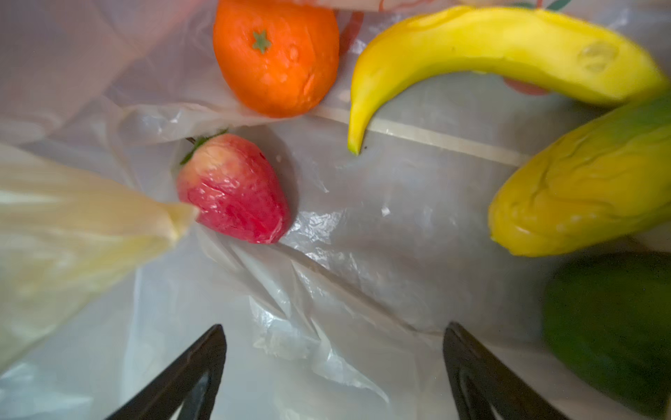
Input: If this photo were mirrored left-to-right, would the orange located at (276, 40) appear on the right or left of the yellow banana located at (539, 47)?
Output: Right.
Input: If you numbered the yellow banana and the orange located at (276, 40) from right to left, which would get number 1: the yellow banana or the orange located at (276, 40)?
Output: The yellow banana.
